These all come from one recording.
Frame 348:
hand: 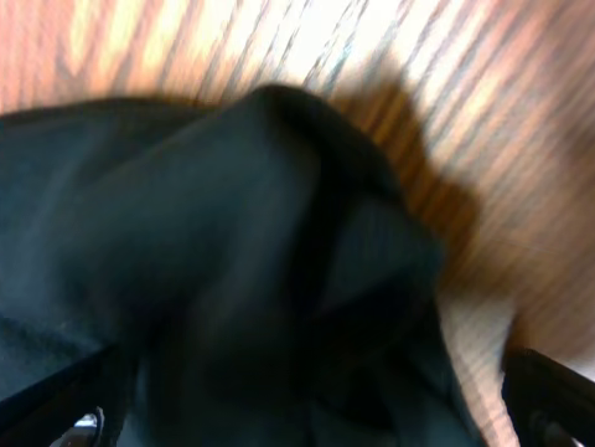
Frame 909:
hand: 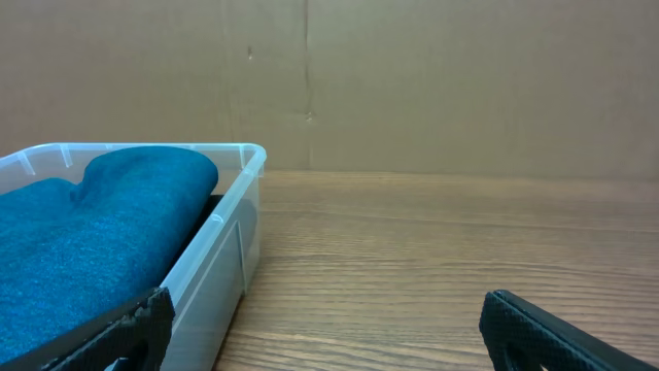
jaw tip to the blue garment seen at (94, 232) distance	19.2 centimetres
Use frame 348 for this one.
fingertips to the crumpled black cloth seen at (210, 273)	3.6 centimetres
